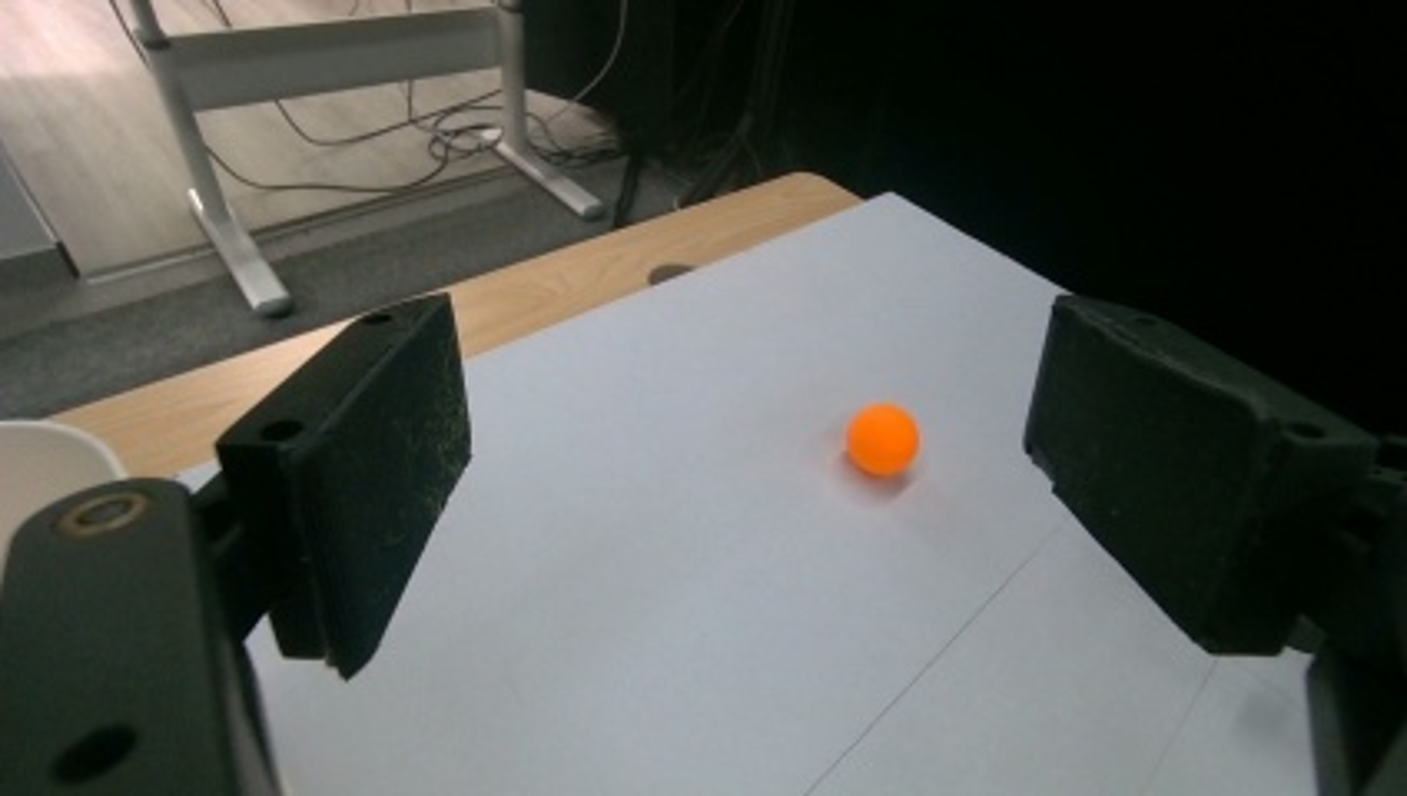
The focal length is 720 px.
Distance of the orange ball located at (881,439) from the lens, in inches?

approximately 15.3 inches

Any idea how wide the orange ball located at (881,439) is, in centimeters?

approximately 3.7 centimeters

